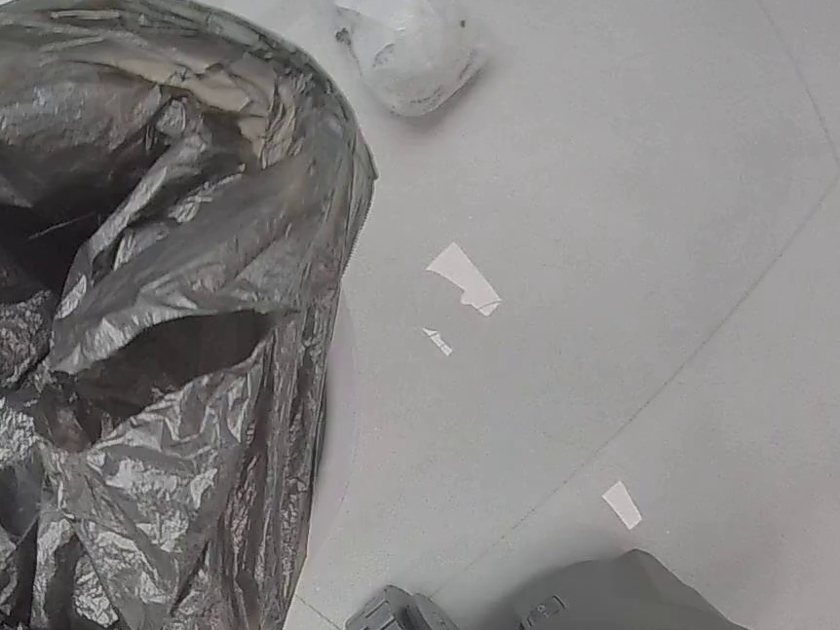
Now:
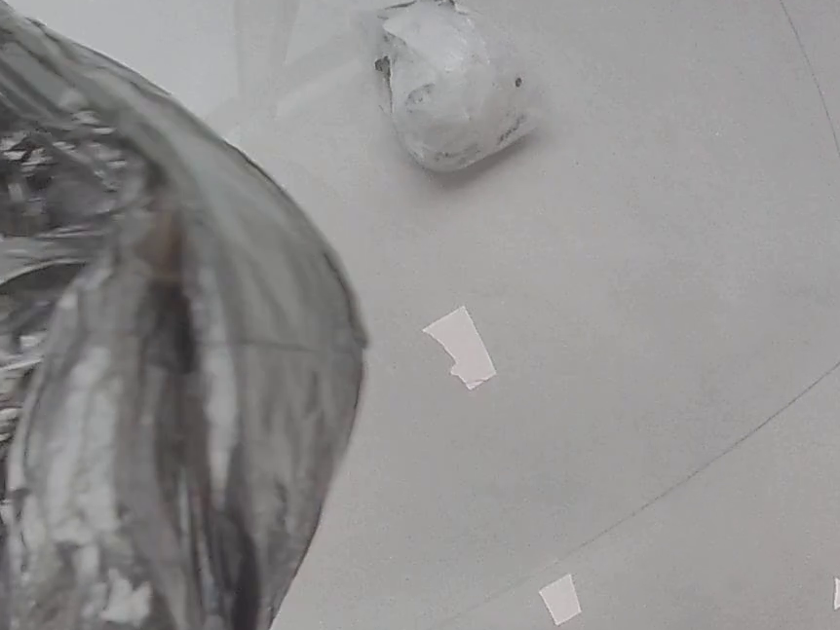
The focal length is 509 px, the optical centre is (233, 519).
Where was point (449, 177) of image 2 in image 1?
[424, 120]
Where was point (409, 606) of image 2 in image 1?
[480, 516]
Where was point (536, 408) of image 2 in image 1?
[550, 308]
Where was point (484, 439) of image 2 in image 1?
[511, 347]
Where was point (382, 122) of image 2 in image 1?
[355, 86]
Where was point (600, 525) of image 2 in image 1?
[635, 404]
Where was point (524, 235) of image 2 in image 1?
[501, 157]
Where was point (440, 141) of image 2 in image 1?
[411, 91]
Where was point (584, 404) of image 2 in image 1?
[592, 295]
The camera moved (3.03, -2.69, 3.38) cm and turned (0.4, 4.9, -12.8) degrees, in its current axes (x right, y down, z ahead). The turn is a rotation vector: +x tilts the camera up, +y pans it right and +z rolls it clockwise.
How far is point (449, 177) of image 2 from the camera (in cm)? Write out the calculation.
Match in image 1: (424, 120)
Lens distortion: too large to triangulate
Depth ≈ 27.2 cm
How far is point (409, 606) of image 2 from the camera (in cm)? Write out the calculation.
Match in image 1: (480, 516)
Lens distortion: too large to triangulate
Depth ≈ 40.4 cm
